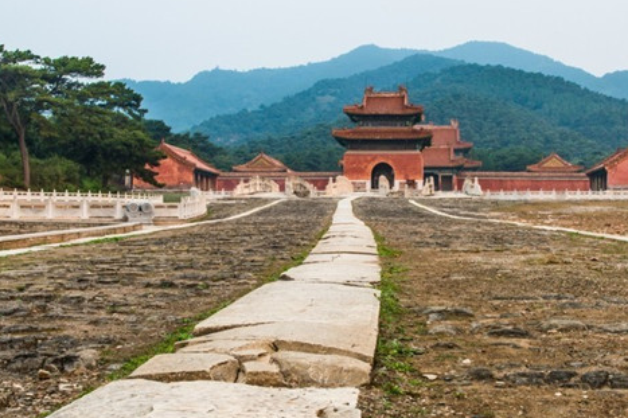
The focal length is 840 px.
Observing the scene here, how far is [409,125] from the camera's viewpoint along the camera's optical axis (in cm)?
6876

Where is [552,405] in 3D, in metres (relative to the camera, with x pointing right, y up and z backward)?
(0.91, -0.75, -3.17)

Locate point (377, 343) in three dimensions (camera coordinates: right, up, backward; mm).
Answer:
(319, -677, -4193)

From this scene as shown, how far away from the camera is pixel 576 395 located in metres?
3.30

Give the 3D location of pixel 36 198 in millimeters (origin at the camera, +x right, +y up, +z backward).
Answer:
(-9969, 374, -30572)

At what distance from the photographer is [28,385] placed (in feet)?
12.1

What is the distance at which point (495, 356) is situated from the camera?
4.07 meters

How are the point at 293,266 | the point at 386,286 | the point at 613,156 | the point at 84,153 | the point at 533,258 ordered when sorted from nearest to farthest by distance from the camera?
the point at 386,286, the point at 293,266, the point at 533,258, the point at 84,153, the point at 613,156

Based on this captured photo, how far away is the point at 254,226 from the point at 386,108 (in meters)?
49.1

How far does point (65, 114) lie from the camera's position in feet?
159

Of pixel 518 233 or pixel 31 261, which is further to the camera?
pixel 518 233

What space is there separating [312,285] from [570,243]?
7583 millimetres

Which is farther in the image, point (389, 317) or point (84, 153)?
point (84, 153)

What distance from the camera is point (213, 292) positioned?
6.97 meters

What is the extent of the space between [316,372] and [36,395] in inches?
45.9

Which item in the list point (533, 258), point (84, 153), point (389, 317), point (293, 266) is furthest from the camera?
point (84, 153)

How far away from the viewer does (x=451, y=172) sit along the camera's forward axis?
74335mm

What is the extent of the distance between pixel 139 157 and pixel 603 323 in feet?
159

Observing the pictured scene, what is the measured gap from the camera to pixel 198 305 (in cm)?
615

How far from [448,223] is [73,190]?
3238 centimetres

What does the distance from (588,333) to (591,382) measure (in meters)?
1.17

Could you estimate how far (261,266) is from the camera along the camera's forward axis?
9.23 m
